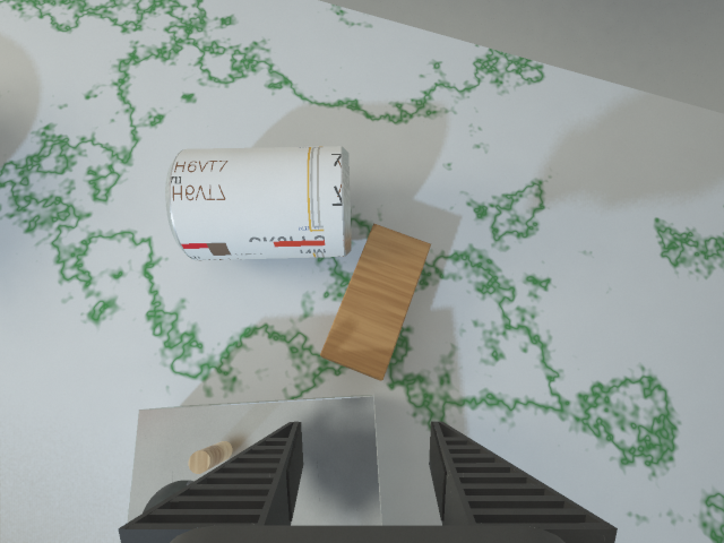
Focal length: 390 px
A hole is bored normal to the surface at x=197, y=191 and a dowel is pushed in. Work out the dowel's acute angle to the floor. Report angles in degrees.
76°

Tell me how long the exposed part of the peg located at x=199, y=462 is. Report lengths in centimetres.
3 cm

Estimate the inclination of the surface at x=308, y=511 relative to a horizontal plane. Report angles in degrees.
0°

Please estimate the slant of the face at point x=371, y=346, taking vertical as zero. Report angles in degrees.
90°

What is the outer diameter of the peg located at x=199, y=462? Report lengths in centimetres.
1 cm

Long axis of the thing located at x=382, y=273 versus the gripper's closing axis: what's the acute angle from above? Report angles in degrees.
69°

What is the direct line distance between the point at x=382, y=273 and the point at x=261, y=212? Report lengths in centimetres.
9 cm

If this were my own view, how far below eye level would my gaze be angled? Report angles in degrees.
73°

